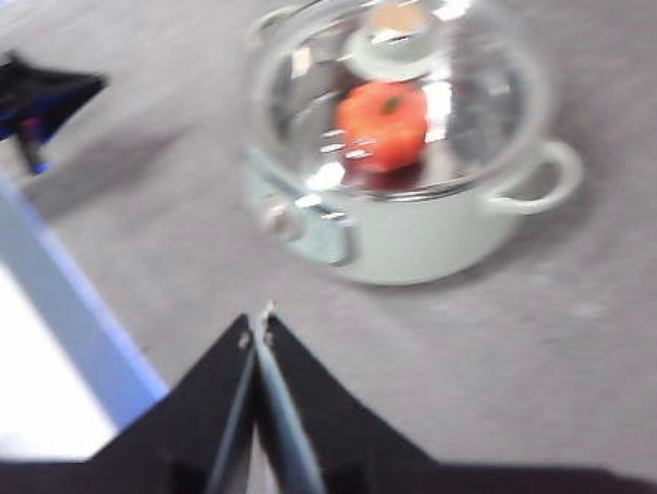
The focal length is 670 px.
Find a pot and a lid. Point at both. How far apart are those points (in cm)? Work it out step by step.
Pot: pixel (410, 234), depth ≈ 48.8 cm
Lid: pixel (400, 72), depth ≈ 49.5 cm
Gap across the image ≈ 12.0 cm
Depth gap = 49.5 − 48.8 = 0.7 cm
Total distance = √(gap across the image² + depth gap²) = √(12.0² + 0.7²) = 12.0 cm
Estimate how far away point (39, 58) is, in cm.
81.3
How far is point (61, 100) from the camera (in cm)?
57.9
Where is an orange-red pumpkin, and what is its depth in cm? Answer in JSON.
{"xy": [382, 125], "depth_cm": 55.1}
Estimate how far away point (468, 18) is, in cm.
56.4
